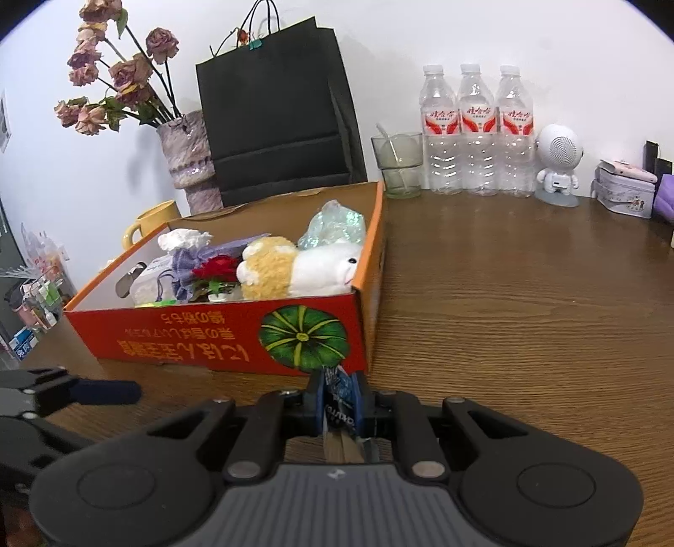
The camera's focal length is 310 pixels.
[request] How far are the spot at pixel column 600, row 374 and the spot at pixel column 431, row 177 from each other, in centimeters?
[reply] 43.0 cm
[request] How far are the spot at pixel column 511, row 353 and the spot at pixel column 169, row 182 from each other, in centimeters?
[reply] 86.2 cm
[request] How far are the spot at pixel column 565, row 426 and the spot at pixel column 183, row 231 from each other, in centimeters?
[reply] 41.7 cm
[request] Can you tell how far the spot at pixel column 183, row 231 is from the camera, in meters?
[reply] 0.345 m
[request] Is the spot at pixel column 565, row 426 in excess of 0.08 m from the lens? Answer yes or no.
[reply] yes
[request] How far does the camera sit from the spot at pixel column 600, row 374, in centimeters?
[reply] 16.1 cm
